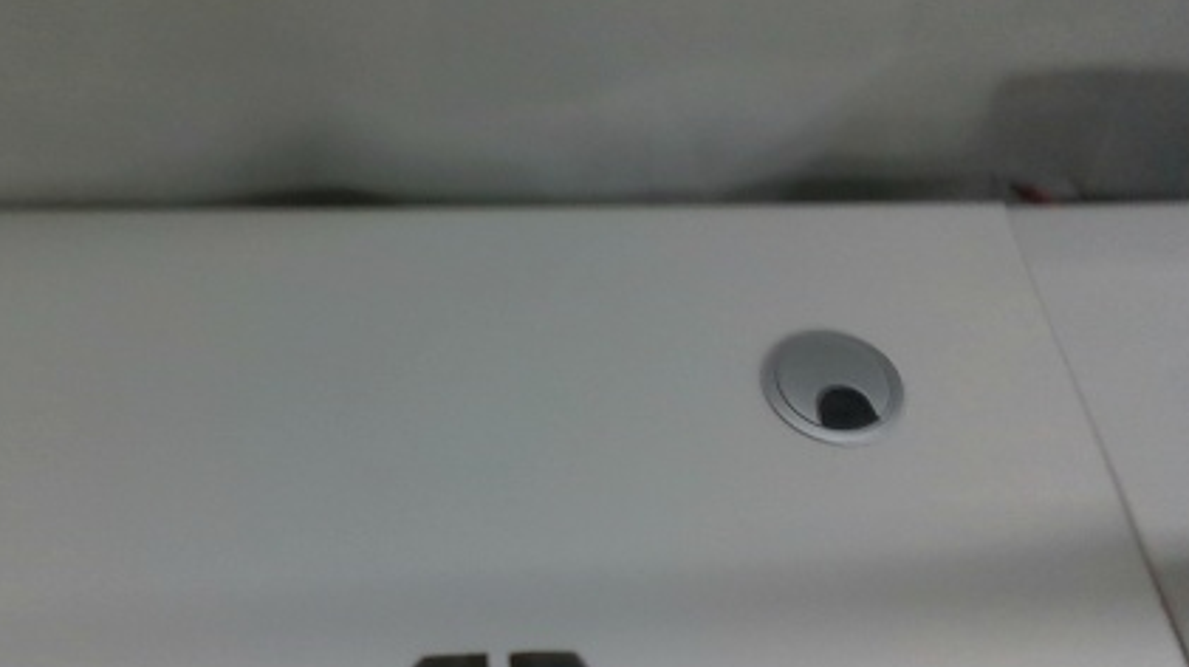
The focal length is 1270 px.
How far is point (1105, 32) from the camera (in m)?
0.581
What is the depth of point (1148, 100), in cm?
62.0
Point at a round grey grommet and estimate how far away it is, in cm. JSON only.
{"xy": [831, 374], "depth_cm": 52.9}
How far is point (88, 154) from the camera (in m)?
0.551
